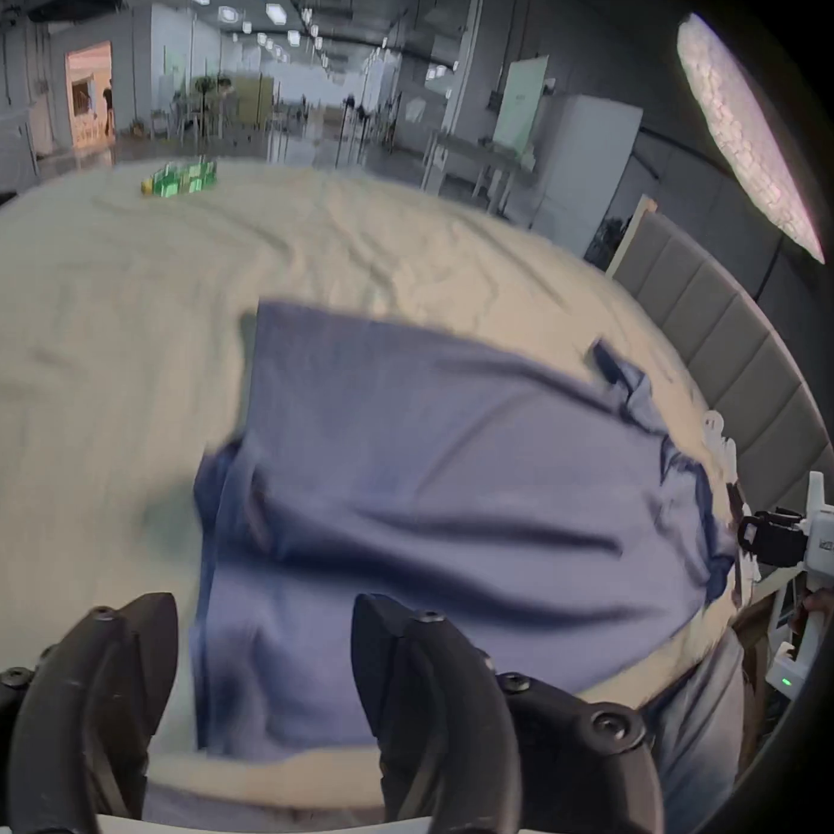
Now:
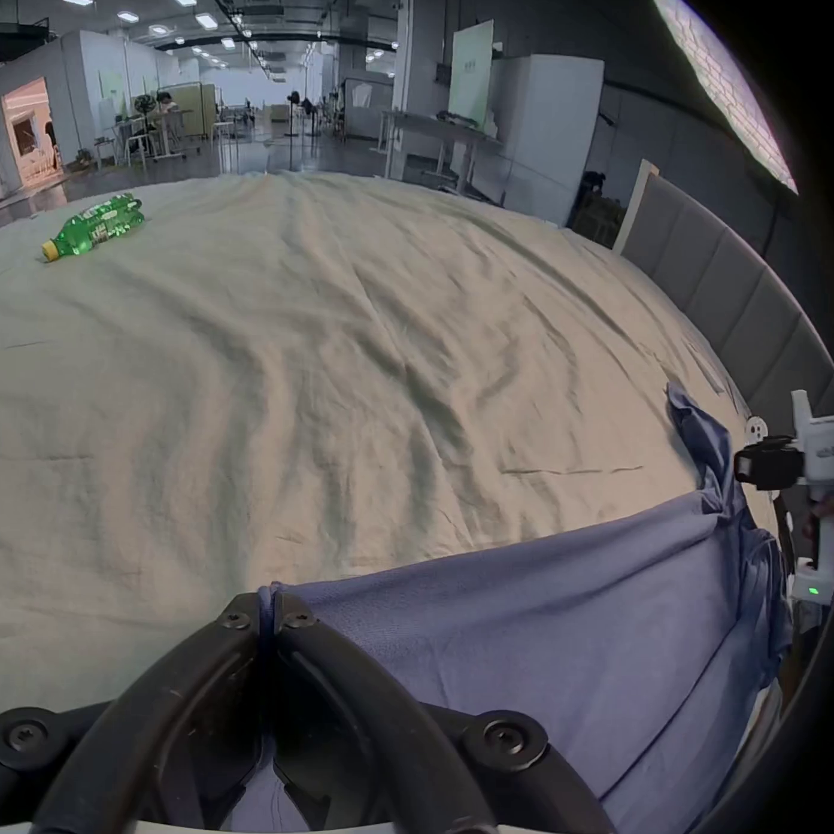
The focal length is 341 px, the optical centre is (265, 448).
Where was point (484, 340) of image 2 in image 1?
[433, 270]
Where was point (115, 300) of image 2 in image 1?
[205, 218]
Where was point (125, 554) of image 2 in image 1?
[217, 299]
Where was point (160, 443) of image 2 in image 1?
[239, 269]
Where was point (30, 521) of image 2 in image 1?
[158, 288]
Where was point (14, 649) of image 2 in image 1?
[137, 331]
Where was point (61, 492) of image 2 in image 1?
[179, 280]
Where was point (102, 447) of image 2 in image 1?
[205, 267]
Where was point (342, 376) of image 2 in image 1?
[338, 263]
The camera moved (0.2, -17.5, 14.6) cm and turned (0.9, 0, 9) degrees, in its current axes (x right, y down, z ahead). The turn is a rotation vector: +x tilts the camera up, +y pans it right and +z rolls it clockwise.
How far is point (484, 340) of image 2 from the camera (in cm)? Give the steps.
In image 1: (433, 270)
Lens distortion: too large to triangulate
Depth by eye ≈ 23.9 cm
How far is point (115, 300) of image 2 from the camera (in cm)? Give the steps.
In image 1: (205, 218)
Lens distortion: too large to triangulate
Depth by eye ≈ 28.1 cm
